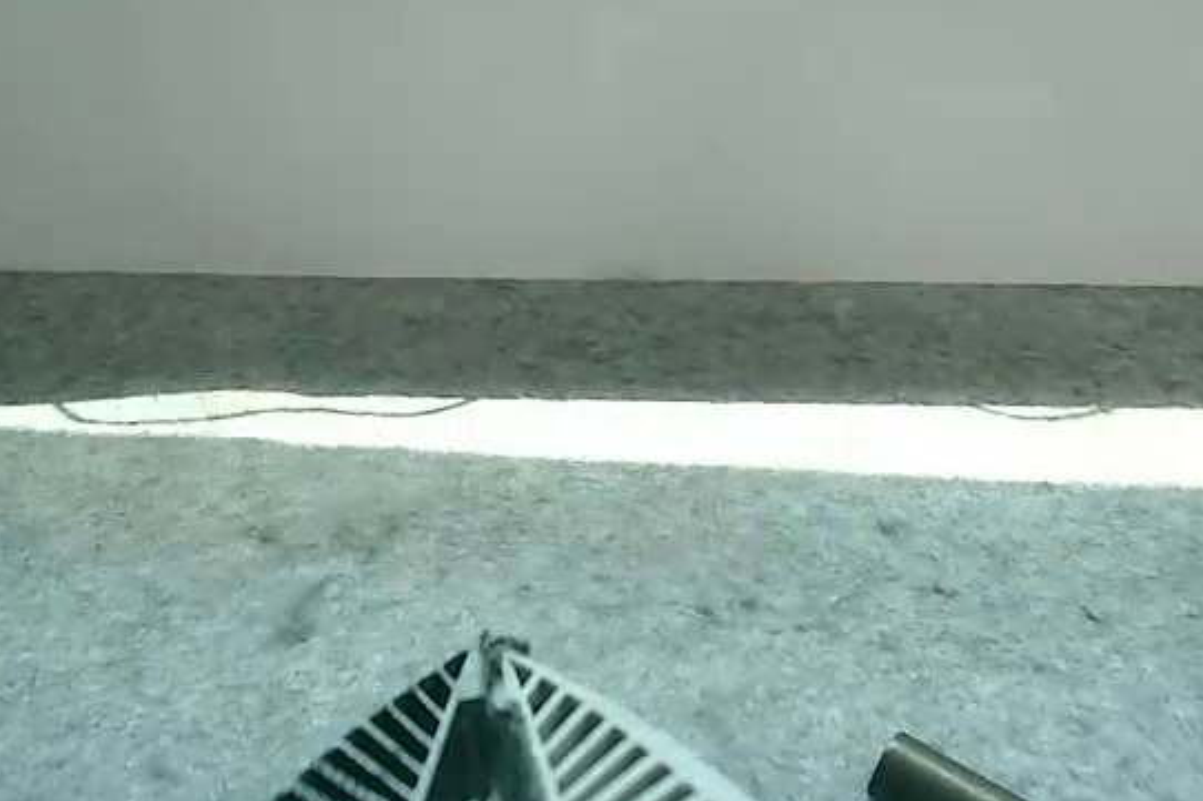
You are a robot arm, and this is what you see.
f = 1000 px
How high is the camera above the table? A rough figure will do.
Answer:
21 cm
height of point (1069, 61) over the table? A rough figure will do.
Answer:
10 cm
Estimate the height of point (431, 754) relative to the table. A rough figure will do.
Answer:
12 cm
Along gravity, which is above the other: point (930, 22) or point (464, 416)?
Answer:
Point (930, 22)
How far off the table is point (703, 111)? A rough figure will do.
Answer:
8 cm
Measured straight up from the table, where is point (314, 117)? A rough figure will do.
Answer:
7 cm
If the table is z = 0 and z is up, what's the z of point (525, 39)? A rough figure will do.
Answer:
10 cm
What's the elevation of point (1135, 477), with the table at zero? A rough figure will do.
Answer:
0 cm
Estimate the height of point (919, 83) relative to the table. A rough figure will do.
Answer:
9 cm
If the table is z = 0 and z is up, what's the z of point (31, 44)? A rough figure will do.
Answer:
10 cm
